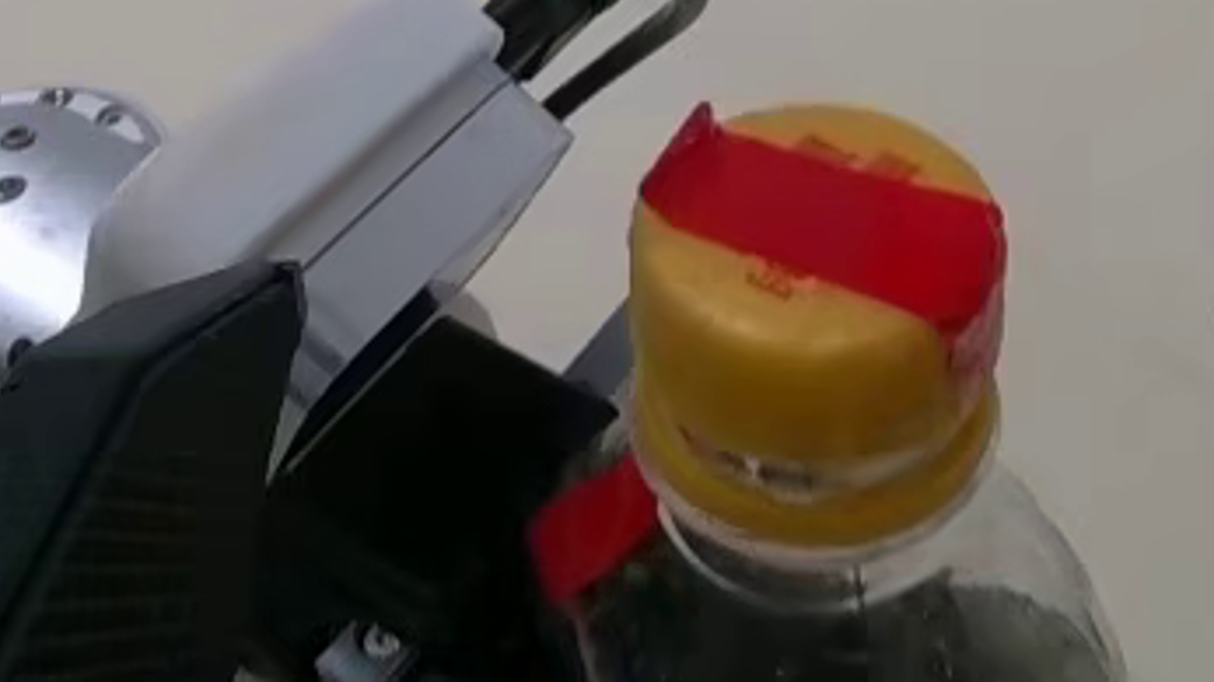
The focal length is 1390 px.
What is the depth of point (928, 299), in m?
0.10
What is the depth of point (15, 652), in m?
0.06
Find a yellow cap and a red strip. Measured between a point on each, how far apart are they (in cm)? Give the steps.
Yellow cap: at (809, 414), depth ≈ 9.8 cm
Red strip: at (918, 250), depth ≈ 10.3 cm
Difference in the image plane ≈ 1.4 cm
Depth difference = 10.3 − 9.8 = 0.5 cm
Total distance = √(difference in the image plane² + depth difference²) = √(1.4² + 0.5²) = 1.5 cm
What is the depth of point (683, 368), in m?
0.10
